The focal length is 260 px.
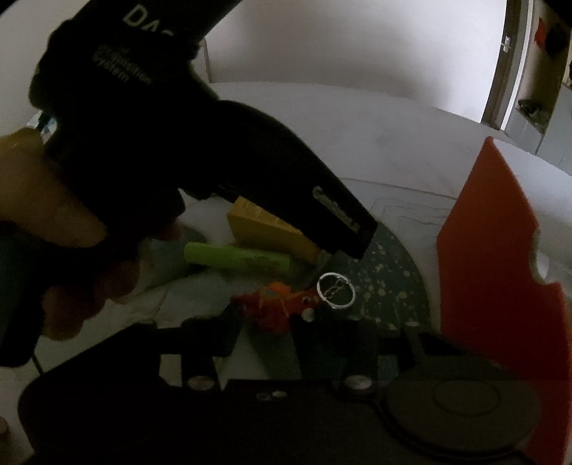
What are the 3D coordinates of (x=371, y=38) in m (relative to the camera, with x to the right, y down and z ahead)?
(0.354, -0.809, 0.756)

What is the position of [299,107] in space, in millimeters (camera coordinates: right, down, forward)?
(28, -199, 346)

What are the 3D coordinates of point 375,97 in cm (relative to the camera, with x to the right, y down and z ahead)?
(15.9, -25.1, 38.0)

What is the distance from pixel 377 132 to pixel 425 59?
892mm

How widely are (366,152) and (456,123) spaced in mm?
238

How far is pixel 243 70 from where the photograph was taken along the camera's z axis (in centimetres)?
96.8

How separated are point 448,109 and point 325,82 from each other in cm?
56.4

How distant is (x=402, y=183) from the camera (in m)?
0.241

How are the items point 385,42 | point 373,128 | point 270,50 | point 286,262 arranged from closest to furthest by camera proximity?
1. point 286,262
2. point 373,128
3. point 385,42
4. point 270,50

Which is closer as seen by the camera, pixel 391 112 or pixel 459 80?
pixel 391 112

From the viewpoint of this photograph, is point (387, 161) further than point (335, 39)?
No

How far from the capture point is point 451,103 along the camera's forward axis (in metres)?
0.871

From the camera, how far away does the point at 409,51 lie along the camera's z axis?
75.6 cm

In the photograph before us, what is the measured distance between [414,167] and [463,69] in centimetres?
100.9

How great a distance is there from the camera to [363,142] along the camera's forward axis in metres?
0.286

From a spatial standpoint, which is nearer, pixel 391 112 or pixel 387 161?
pixel 387 161

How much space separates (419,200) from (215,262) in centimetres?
19.1

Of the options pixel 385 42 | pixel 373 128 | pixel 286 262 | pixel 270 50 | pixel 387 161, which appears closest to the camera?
pixel 286 262

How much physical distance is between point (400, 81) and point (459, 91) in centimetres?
27.8

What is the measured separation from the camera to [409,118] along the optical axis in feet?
1.101

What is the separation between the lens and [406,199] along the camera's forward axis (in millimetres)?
230

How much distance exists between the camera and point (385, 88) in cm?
91.5

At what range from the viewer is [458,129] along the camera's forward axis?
329 millimetres
